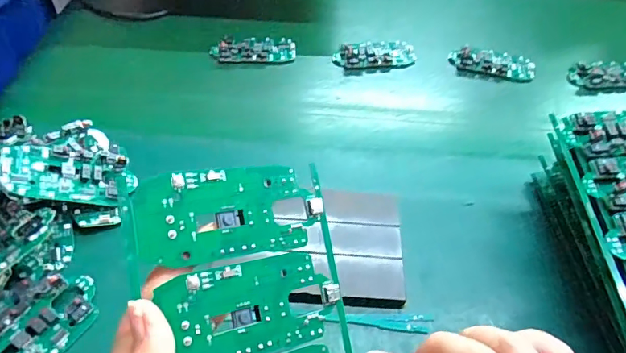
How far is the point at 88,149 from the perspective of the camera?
0.382m

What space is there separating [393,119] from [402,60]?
3.92 inches

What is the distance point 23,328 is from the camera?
314 mm

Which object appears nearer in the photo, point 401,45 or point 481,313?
point 481,313

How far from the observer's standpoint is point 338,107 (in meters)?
0.491

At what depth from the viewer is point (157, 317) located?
191mm

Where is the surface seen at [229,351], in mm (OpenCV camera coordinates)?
(-39, 82, 217)

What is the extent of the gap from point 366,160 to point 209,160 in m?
0.144

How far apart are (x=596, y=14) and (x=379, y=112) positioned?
18.93 inches

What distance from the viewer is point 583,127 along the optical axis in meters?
0.357

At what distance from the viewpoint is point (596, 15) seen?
727 millimetres

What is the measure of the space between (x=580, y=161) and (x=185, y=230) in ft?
0.973

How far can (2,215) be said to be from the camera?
1.092ft

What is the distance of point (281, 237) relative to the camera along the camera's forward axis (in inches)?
9.64

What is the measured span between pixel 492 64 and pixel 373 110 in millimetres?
157

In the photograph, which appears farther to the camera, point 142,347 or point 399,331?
point 399,331

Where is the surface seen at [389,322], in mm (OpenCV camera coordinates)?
(57, 108, 341)

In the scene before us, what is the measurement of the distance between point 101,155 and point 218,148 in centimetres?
10.2

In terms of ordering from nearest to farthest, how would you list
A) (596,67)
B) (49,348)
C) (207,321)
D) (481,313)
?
(207,321) → (49,348) → (481,313) → (596,67)

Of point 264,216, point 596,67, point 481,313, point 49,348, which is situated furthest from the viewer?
point 596,67

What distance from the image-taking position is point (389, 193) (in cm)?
40.5

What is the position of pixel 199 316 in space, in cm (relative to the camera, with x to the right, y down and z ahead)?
(-5.3, 6.4, 21.4)

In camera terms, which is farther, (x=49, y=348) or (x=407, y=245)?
(x=407, y=245)
